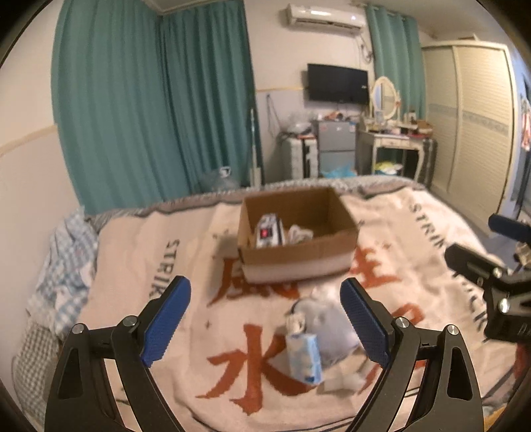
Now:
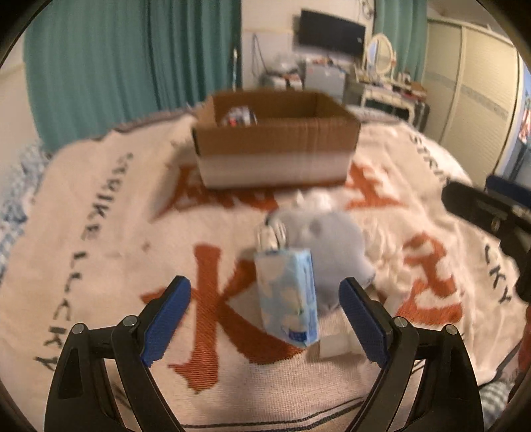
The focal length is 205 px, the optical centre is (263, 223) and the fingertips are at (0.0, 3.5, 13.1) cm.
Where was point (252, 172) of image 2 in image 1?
[281, 274]
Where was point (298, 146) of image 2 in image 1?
[313, 255]
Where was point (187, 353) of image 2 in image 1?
[242, 391]
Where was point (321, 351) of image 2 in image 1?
[325, 387]
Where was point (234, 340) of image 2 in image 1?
[272, 383]
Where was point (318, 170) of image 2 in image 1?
[328, 267]
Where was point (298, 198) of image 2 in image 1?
[313, 290]
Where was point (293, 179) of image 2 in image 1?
[311, 275]
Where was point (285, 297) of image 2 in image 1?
[303, 360]
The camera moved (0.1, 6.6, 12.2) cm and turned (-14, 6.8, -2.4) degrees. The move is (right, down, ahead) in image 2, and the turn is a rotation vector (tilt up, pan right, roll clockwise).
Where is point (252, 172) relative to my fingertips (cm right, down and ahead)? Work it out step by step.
In image 1: (281, 274)
Lens distortion: small
Corrected for the turn = (281, 274) rotated by (14, -6.8, 2.4) degrees = (255, 223)
Shift in y = 223 - 172 = 51 px
Pixels from centre = 223 - 223 = 0 px
Depth = (focal length · move down - pixels from centre · move ahead) / shift = (205 · 6.6 - 0 · 12.2) / 51 = (1353 - 0) / 51 = 1353 / 51 = 26.5 cm
Right of the camera = (x - centre x) · depth / focal length = (252 - 263) · 26.5 / 205 = -1.4 cm
Down from the camera = (y - centre y) · depth / focal length = (172 - 223) · 26.5 / 205 = -6.6 cm
From the fingertips = (right, down, depth) - fingertips = (-1.4, -6.6, 26.5) - (0.0, 3.5, 13.1) = (-1.4, -10.1, 13.4) cm
Between the fingers? no
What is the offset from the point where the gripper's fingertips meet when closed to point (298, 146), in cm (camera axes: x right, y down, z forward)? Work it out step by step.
In image 1: (313, 255)
Lens distortion: too large to triangulate
Depth ≈ 23.5 cm
Right of the camera ≈ 4.3 cm
Down from the camera ≈ -9.4 cm
From the fingertips = (right, down, depth) - fingertips = (4.3, -9.4, 23.5) - (0.0, 3.5, 13.1) = (4.3, -12.9, 10.4) cm
Between the fingers? no
